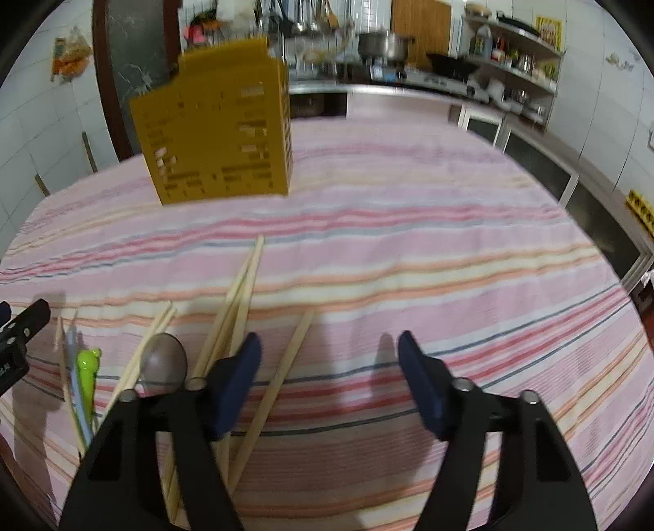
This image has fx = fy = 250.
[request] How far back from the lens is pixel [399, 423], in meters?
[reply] 0.106
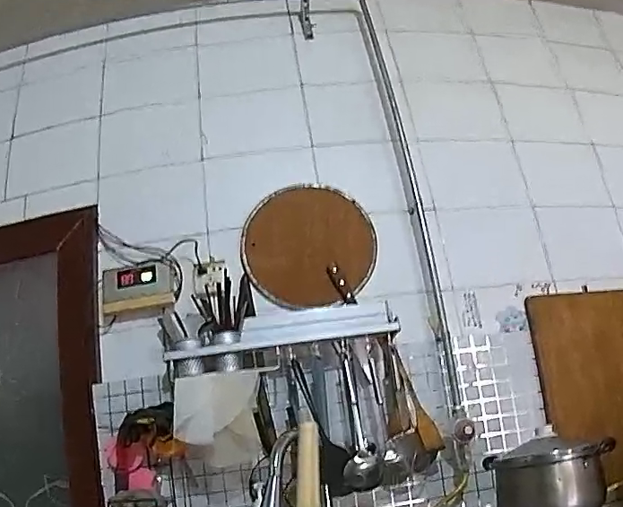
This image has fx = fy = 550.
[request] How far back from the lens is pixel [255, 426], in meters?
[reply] 1.255
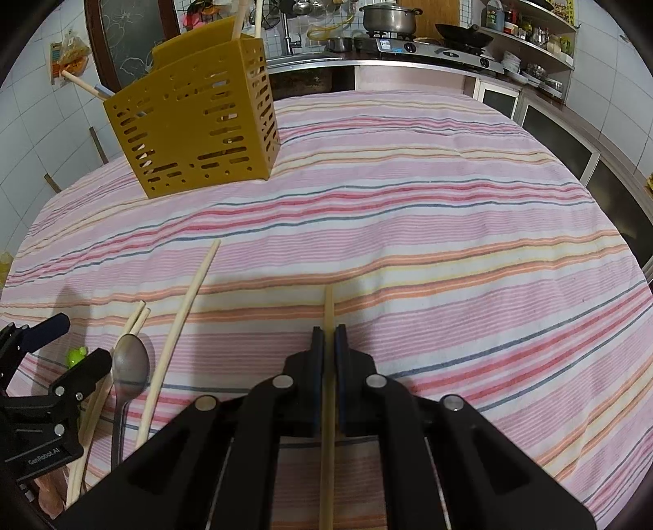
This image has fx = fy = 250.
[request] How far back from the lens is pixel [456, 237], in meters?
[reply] 0.151
